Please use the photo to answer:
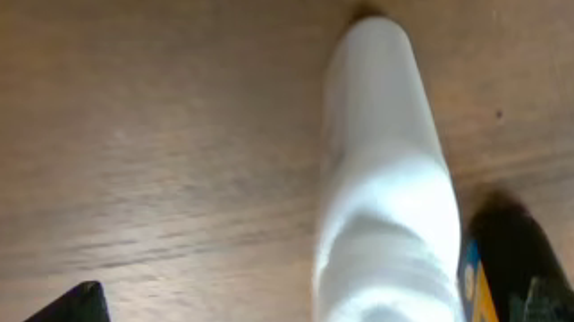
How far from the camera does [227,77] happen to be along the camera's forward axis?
0.218 meters

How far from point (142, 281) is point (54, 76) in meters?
0.104

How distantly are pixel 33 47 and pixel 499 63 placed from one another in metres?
0.173

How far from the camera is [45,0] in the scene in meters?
0.211

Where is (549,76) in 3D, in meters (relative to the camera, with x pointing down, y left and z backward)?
(-0.031, -0.095, -0.203)

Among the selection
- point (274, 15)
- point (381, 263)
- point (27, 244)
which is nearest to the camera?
point (381, 263)

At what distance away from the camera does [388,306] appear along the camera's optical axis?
111 mm

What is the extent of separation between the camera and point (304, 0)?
199 millimetres

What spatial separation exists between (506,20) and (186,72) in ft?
0.386

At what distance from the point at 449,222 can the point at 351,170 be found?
0.078ft

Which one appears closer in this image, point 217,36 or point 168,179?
point 217,36

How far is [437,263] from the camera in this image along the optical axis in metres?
0.120

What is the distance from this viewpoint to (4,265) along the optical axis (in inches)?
11.07

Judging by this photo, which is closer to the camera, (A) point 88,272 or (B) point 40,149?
(B) point 40,149

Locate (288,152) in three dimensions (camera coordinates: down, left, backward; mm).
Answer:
(-4, -1, -232)

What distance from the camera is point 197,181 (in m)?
0.244

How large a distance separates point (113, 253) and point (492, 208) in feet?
0.546

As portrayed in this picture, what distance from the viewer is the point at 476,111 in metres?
0.214

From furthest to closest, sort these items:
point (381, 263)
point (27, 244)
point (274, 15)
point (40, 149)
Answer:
1. point (27, 244)
2. point (40, 149)
3. point (274, 15)
4. point (381, 263)

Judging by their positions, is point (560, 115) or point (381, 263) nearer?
point (381, 263)

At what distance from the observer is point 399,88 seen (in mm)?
150

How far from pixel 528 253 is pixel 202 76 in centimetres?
13.7

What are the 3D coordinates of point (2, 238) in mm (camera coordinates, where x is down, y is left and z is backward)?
(34, 128, -272)
